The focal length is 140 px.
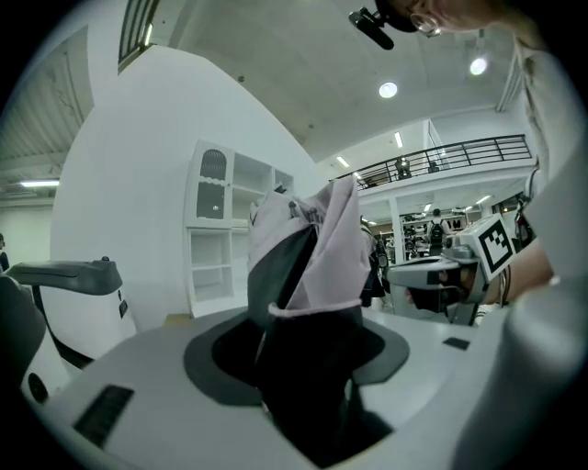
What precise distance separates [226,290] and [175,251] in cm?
47.8

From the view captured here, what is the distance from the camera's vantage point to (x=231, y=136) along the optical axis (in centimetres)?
116.6

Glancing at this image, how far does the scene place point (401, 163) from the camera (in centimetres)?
330.1

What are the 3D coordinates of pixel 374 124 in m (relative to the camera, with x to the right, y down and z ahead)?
(2.601, -3.646, 3.407)

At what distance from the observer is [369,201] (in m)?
3.850

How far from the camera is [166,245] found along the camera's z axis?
0.772 meters

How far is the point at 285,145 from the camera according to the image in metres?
1.715

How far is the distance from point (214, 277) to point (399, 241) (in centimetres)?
415.4

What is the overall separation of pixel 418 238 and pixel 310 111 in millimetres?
4890

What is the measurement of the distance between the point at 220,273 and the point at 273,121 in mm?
2014

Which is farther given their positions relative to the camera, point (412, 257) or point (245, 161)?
point (412, 257)

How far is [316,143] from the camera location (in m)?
4.529

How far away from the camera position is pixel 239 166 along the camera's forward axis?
1130 mm

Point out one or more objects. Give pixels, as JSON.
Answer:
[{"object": "umbrella", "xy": [317, 245]}]

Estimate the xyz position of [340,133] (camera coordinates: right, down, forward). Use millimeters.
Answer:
(1587, -3546, 4008)

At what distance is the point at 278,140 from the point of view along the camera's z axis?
163.3cm

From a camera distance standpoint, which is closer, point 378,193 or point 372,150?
point 378,193

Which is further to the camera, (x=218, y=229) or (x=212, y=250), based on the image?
(x=212, y=250)
